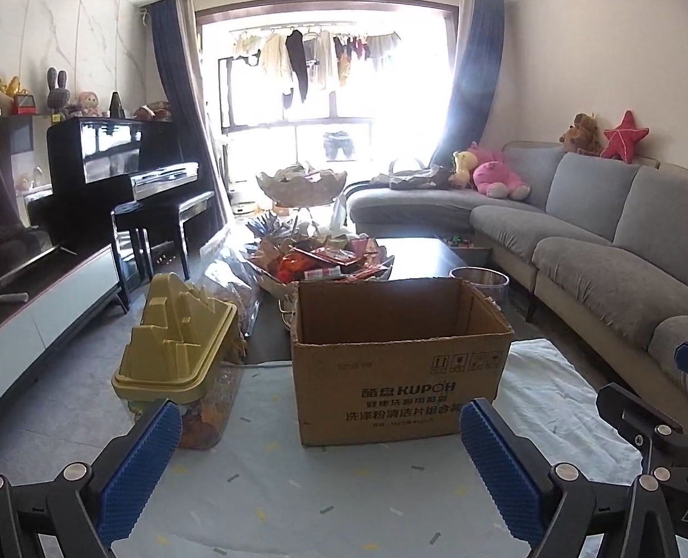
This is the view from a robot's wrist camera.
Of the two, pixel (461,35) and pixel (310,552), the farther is pixel (461,35).
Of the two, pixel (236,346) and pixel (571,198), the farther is pixel (571,198).
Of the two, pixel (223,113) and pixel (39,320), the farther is pixel (223,113).
